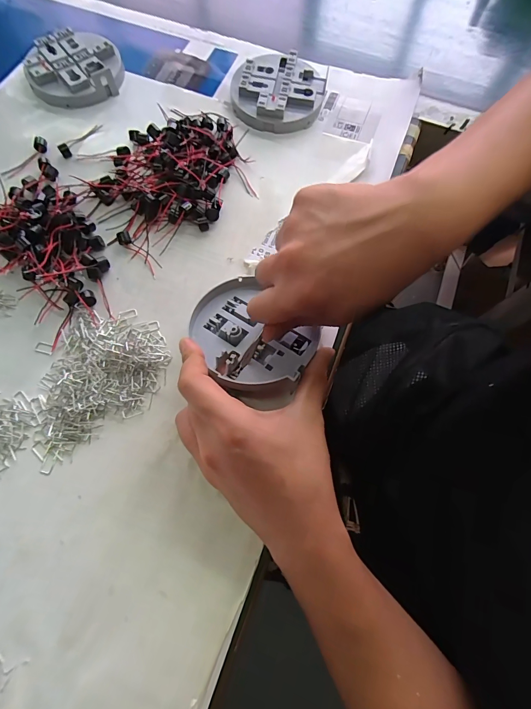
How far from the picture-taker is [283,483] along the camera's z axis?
8.05 inches

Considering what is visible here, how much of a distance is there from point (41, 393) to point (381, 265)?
279 millimetres

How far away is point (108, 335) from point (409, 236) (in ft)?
0.811

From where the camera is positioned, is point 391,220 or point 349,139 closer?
point 391,220

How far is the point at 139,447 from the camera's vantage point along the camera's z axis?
0.269 meters

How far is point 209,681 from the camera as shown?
22.2 centimetres

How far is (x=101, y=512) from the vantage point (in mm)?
256

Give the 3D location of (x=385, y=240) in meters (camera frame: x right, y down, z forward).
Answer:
(0.070, -0.066, 0.199)

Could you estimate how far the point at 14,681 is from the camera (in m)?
0.218

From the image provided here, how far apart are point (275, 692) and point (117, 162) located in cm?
116.3

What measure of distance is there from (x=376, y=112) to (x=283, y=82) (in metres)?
0.127

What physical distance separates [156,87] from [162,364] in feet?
1.106

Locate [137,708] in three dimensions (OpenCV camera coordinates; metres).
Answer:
(-0.082, 0.227, 0.218)

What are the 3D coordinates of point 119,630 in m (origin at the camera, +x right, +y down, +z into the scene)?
(-0.099, 0.187, 0.231)

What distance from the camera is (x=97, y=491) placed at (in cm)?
26.0

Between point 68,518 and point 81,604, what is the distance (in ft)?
0.189

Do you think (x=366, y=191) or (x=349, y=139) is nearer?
(x=366, y=191)

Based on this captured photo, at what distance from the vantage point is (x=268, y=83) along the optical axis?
0.367 metres

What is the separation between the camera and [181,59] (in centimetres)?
41.0

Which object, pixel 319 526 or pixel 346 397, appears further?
pixel 346 397

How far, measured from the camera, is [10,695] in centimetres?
21.5

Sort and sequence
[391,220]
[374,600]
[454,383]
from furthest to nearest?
[454,383], [374,600], [391,220]

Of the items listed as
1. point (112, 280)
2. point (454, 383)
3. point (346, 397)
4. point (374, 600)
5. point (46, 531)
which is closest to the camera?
point (374, 600)
